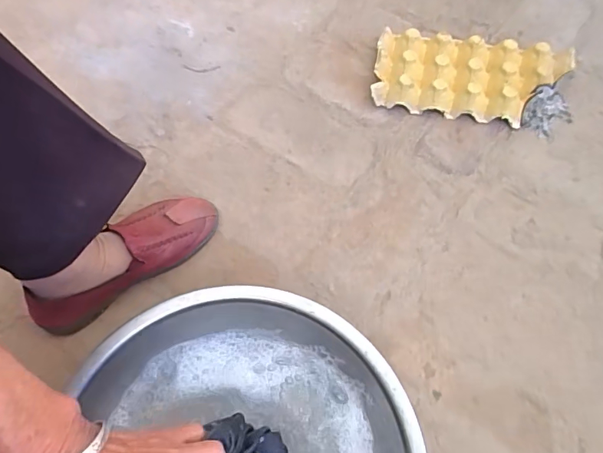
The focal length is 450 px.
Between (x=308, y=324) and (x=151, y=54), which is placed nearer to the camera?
(x=308, y=324)

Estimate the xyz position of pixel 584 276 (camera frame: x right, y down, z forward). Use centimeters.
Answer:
(35.9, 6.4, 57.2)

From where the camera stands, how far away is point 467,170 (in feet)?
2.129

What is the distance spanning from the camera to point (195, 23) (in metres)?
0.792

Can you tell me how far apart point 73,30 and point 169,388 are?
661mm

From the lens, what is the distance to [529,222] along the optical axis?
1.985 ft

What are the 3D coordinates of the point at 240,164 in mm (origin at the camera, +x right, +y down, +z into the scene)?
(-90, -91, 666)

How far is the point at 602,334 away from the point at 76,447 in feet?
1.867

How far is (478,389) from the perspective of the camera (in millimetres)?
518

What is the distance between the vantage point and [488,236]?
0.598 meters

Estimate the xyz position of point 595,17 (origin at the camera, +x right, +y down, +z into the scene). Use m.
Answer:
(0.490, -0.348, 0.752)

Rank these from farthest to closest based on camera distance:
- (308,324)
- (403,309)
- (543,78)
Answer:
(543,78) → (403,309) → (308,324)

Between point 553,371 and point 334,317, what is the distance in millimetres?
282

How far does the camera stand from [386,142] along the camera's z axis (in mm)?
676

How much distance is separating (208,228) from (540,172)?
1.537 feet

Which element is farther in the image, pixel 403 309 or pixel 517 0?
pixel 517 0

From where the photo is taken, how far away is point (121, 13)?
0.821 meters

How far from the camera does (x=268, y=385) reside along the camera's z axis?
0.503 m

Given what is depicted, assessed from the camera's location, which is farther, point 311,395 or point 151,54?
point 151,54

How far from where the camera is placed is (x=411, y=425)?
0.407 meters

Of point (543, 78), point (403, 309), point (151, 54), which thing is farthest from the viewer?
point (151, 54)

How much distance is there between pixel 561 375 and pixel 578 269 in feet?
0.456

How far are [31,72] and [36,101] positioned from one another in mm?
23
